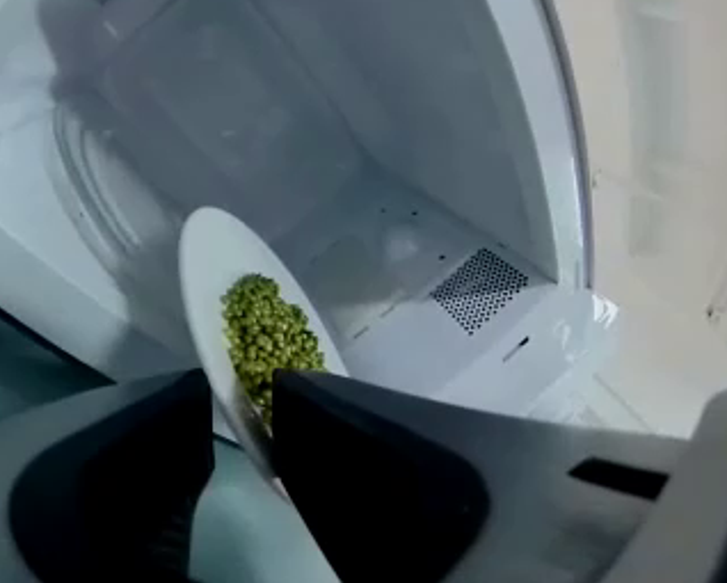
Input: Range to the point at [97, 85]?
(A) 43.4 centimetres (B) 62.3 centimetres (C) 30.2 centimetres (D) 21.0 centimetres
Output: D
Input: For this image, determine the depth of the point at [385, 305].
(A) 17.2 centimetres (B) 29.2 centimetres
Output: B
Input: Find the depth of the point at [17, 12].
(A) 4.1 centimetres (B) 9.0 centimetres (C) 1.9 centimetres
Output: A
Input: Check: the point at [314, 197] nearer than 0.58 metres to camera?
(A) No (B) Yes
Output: B
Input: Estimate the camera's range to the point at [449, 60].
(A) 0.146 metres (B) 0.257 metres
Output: A
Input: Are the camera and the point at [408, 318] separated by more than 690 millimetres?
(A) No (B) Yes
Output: A
